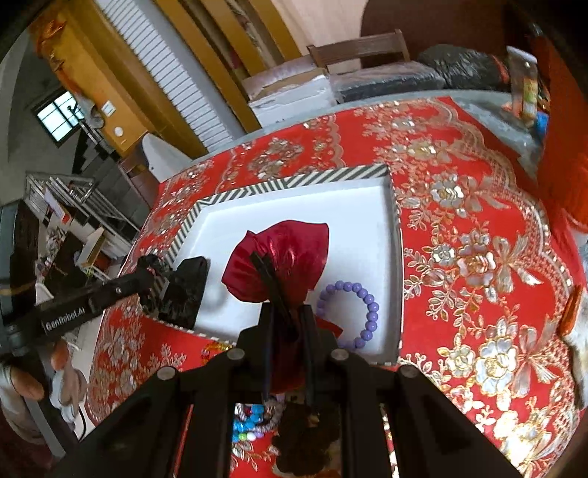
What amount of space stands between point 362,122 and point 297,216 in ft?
0.908

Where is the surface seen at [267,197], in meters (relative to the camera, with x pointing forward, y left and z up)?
(0.349, 0.040, 0.065)

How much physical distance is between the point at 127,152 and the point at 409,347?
60.84 inches

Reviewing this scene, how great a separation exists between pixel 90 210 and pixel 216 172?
211.0cm

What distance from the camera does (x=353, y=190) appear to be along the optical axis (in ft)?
0.977

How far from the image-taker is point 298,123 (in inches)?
20.40

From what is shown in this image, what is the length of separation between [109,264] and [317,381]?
3493 millimetres

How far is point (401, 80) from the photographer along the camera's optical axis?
0.461m

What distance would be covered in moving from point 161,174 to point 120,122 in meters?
0.441

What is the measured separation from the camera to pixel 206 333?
0.248m

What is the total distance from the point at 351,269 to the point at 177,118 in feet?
4.078

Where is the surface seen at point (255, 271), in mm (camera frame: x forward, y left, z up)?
(133, 23, -19)

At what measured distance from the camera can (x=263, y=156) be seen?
1.574ft

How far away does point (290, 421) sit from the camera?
0.141 m

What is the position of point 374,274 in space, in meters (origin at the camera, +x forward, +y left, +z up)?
(0.216, -0.081, -0.035)

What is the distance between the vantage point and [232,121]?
1138 mm

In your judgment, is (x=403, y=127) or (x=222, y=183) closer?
(x=403, y=127)

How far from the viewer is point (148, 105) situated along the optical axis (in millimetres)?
875

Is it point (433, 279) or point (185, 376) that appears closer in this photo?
point (185, 376)

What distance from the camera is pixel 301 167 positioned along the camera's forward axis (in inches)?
15.28

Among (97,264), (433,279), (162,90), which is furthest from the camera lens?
(97,264)

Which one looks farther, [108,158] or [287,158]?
[108,158]

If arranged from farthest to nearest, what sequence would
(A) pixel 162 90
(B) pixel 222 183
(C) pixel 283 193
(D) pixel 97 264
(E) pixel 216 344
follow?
(D) pixel 97 264, (A) pixel 162 90, (B) pixel 222 183, (C) pixel 283 193, (E) pixel 216 344
